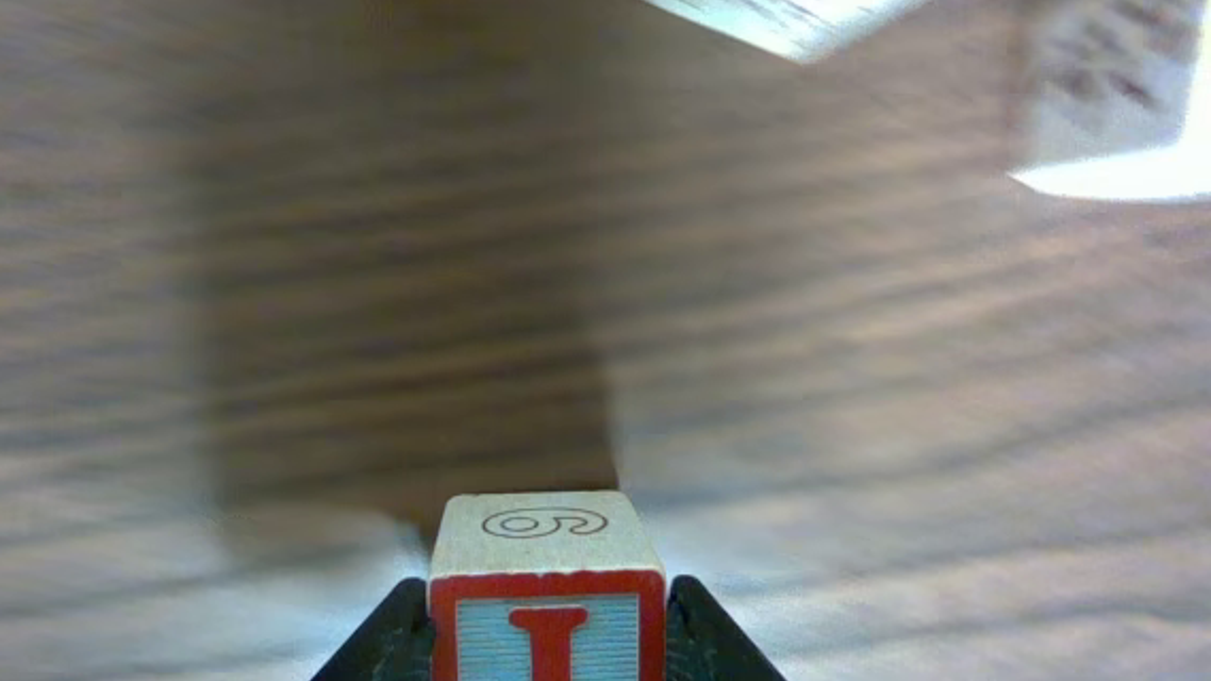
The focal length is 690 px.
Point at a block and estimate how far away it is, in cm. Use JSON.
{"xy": [545, 601], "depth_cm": 8.1}
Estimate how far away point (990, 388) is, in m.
0.119
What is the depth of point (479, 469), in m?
0.110
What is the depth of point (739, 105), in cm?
10.5
